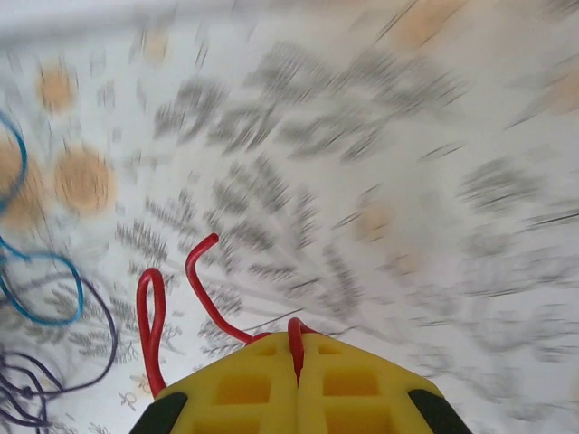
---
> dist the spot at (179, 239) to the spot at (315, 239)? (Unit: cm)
5.6
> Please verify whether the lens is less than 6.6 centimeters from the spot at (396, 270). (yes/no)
No.
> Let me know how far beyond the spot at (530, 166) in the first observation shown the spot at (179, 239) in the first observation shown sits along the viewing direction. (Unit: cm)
3.6
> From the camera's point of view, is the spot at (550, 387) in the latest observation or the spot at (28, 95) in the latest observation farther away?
spot at (28, 95) in the latest observation
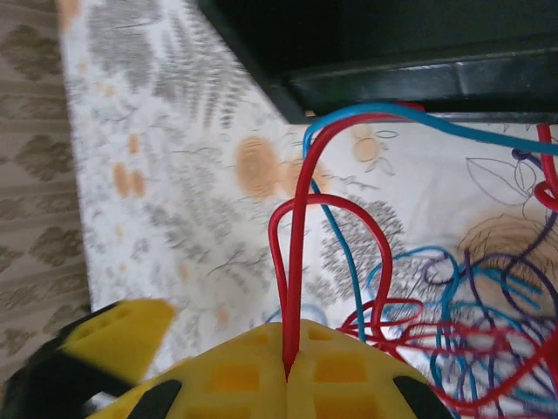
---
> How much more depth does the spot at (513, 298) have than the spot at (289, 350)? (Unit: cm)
6.1
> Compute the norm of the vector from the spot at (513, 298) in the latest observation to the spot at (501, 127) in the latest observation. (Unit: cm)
6.7
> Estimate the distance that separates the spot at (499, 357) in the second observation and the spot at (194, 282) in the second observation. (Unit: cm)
23.1
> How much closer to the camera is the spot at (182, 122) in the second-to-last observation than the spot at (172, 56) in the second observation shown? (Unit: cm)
13.2
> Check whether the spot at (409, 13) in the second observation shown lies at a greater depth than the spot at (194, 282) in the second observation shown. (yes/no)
No.
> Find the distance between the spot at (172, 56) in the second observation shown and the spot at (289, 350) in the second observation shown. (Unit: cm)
25.7
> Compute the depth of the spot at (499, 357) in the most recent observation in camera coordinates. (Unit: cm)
14.1
